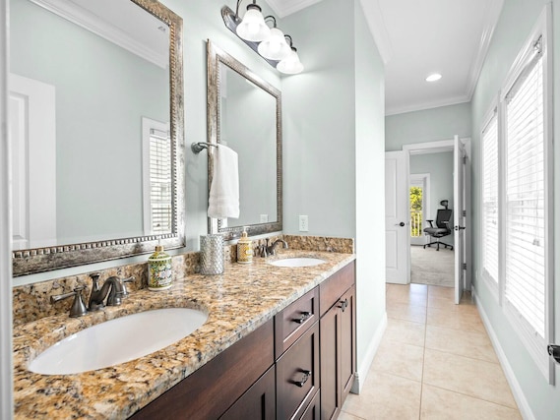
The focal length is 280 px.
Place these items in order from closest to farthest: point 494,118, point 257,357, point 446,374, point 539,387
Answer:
point 257,357 → point 539,387 → point 446,374 → point 494,118

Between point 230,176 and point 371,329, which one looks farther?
point 371,329

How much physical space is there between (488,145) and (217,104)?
261 centimetres

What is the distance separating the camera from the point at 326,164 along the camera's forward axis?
6.46 ft

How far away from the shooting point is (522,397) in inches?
63.1

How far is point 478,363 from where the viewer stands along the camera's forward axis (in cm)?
212

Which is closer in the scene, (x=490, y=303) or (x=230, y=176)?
(x=230, y=176)

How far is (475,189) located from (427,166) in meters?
5.36

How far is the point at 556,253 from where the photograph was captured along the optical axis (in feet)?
3.79

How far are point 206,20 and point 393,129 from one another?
3609 mm

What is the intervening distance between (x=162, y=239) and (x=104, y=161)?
38 centimetres

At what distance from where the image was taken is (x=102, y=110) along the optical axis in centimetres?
103

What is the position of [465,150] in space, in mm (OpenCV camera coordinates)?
(2415, -770, 3622)

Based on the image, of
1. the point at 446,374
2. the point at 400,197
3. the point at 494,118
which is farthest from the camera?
the point at 400,197

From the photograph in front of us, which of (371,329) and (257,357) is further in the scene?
(371,329)

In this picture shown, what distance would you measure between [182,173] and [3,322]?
3.56 ft

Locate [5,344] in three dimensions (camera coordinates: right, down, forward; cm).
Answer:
(-29, 14, 30)

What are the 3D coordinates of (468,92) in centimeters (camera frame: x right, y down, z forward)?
(253, -157, 371)

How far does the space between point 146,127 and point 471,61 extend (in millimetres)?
3463

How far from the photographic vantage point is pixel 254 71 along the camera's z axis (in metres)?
1.89

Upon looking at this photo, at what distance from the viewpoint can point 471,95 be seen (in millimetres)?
3692

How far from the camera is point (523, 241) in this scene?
1633 mm

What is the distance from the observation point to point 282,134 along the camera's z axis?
6.99ft
